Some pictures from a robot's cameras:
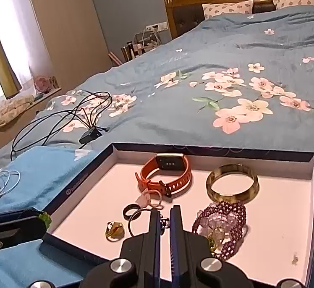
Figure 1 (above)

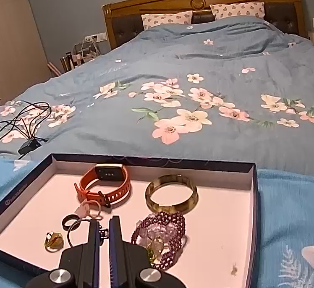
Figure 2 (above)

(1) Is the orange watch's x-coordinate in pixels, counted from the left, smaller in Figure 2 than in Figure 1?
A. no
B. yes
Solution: B. yes
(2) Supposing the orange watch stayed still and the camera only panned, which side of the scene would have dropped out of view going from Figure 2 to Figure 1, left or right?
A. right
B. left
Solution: A. right
